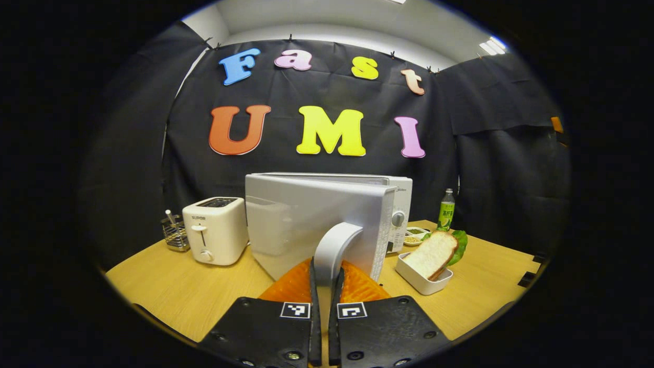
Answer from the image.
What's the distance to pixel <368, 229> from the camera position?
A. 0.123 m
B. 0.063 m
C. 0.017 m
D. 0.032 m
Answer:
A
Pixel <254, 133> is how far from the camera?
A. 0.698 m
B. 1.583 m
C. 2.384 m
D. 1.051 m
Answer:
A
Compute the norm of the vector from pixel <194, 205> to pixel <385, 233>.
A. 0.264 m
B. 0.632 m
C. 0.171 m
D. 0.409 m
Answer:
D
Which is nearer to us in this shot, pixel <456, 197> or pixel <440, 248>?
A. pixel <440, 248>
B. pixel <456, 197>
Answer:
A
